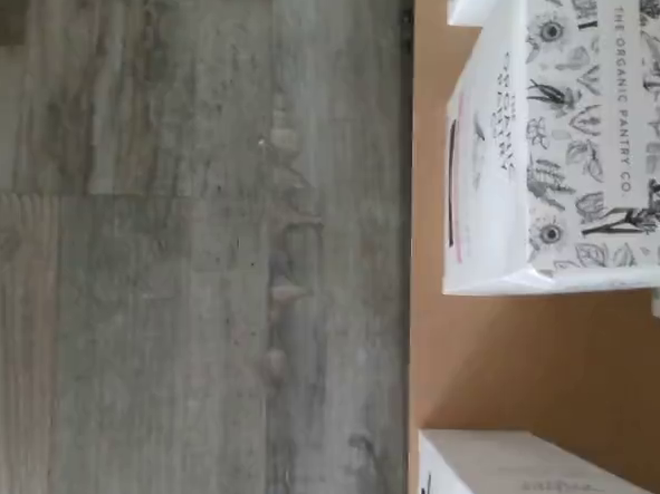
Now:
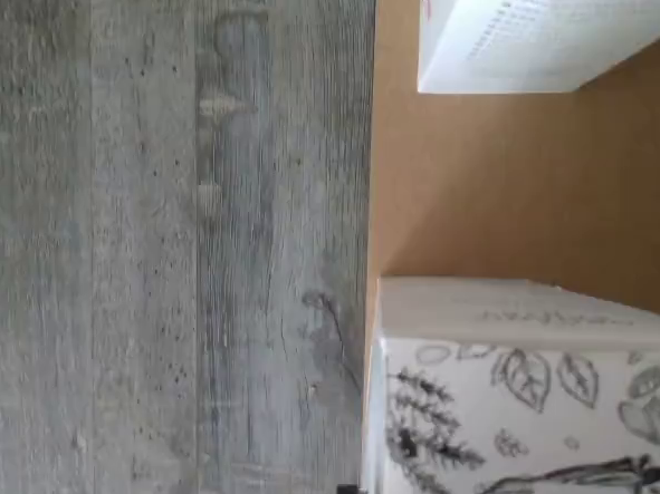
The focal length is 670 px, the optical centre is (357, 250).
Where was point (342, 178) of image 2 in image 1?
[378, 346]
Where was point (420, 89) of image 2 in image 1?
[445, 292]
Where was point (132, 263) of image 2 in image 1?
[215, 415]
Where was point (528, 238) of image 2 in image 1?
[526, 399]
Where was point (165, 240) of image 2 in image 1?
[242, 396]
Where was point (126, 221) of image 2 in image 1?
[212, 381]
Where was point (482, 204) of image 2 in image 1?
[492, 374]
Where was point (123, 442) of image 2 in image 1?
out of view
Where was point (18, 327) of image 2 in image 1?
[122, 469]
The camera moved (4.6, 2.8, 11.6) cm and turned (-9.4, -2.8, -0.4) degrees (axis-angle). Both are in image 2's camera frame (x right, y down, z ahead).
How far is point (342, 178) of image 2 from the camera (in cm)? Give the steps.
Match in image 1: (378, 346)
Lens distortion: small
With the camera's turn undone = (378, 346) rotated by (9.4, 2.8, 0.4) degrees = (410, 236)
Parallax in x = 410 - 342 = 68 px
Pixels from centre = 410 - 357 = 53 px
Depth = (focal length * move right - pixels from centre * move ahead) / parallax = (670 * 4.6 - 53 * 11.6) / 68 = (3082 - 614.8) / 68 = 2467.2 / 68 = 36.3 cm
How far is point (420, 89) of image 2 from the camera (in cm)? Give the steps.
Match in image 1: (445, 292)
Lens distortion: small
With the camera's turn undone = (445, 292) rotated by (9.4, 2.8, 0.4) degrees = (479, 182)
Parallax in y = 182 - 89 = 93 px
Pixels from centre = 182 - 250 = -68 px
Depth = (focal length * move down - pixels from centre * move ahead) / parallax = (670 * 2.8 - (-68) * 11.6) / 93 = (1876 - (-788.8)) / 93 = 2664.8 / 93 = 28.7 cm
